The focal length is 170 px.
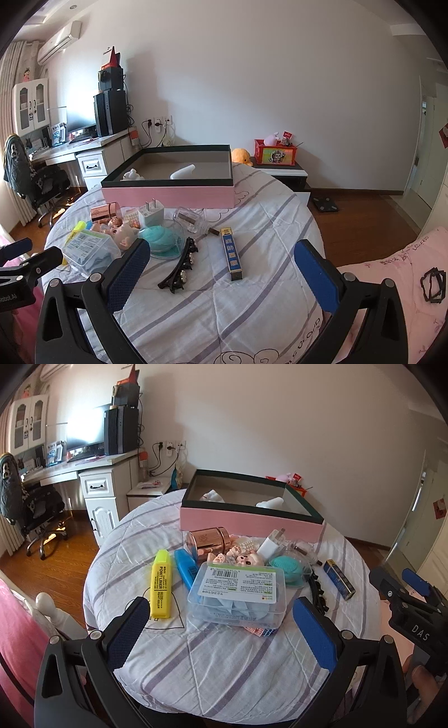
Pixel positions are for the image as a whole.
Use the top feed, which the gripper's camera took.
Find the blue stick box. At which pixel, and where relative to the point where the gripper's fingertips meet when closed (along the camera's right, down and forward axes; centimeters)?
[231,253], offset (1.2, 4.0, 7.6)

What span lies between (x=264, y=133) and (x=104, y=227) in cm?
145.1

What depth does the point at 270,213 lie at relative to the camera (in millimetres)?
300

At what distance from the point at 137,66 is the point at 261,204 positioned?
162.8cm

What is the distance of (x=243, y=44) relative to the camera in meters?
1.049

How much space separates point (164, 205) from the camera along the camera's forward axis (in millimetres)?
321

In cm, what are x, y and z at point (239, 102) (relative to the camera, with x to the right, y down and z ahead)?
(15.3, -74.6, 130.9)

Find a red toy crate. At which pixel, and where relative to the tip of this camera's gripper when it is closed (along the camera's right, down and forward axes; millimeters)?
[275, 152], offset (441, -346, 1177)

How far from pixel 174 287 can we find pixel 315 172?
1.786m

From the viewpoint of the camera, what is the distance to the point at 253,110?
1338mm

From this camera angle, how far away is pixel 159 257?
21.6 centimetres

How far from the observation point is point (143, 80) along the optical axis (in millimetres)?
1191

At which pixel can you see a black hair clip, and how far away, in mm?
(180, 266), 198 mm

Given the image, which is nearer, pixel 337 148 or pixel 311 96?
pixel 311 96

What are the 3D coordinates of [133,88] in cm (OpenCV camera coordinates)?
(-79.7, -94.5, 121.5)

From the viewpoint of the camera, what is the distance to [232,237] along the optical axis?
0.231 metres

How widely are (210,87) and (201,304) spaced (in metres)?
1.471

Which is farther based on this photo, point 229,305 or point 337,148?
point 337,148

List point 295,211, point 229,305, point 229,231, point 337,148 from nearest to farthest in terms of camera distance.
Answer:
point 229,305 → point 229,231 → point 295,211 → point 337,148

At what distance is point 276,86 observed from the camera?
1225 millimetres
